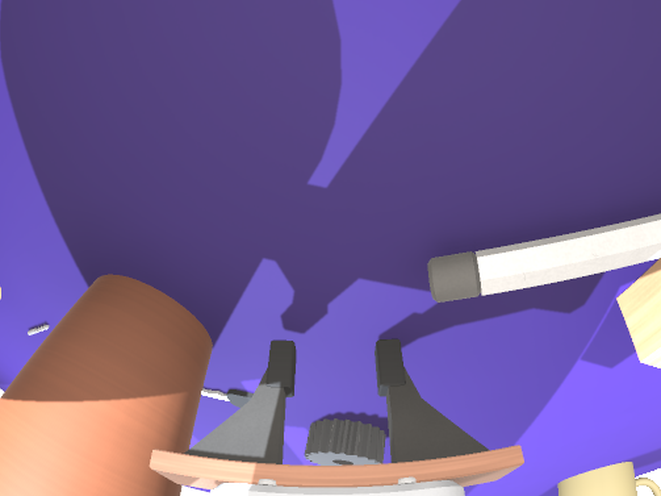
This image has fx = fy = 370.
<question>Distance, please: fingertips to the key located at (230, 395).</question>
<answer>About 0.085 metres.</answer>
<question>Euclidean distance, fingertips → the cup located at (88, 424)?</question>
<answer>About 0.081 metres.</answer>
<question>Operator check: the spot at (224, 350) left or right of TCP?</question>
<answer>Left.</answer>
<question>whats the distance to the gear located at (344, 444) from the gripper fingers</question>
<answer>About 0.080 metres.</answer>
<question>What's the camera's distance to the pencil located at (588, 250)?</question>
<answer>About 0.070 metres.</answer>
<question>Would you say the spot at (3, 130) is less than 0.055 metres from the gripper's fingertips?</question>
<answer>No.</answer>
